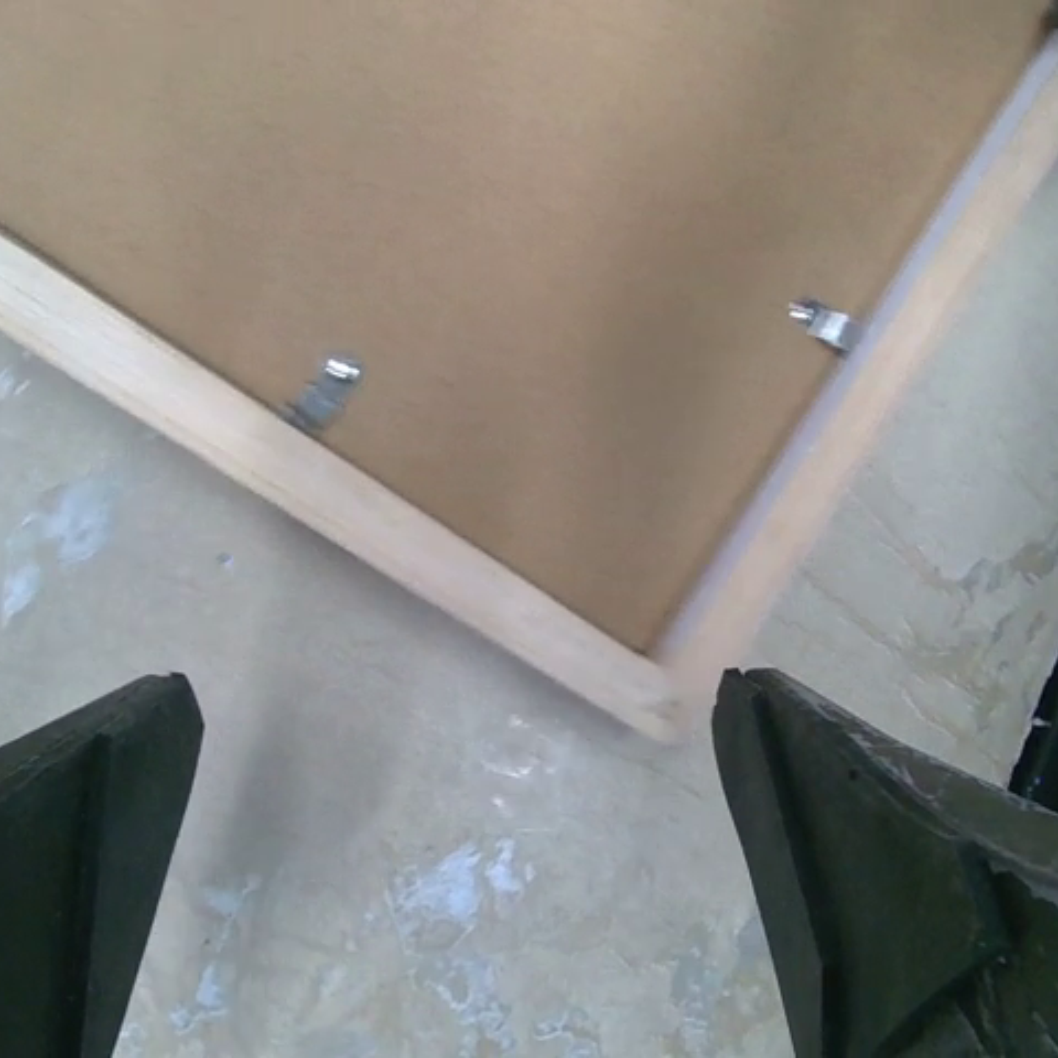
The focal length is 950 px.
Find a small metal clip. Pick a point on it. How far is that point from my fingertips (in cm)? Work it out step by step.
Where the fingertips would meet: at (462, 698), depth ≈ 14.8 cm
Small metal clip: at (314, 413), depth ≈ 20.6 cm
Forward = object depth - fingertip depth = 20.6 - 14.8 = 5.8 cm
Right of the fingertips ≈ -3.5 cm
Down from the fingertips ≈ -5.2 cm
Distance = √(forward² + right² + down²) = √(5.8² + (-3.5)² + (-5.2)²) = 8.5 cm
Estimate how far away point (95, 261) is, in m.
0.191
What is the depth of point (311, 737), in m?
0.216
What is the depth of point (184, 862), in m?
0.212
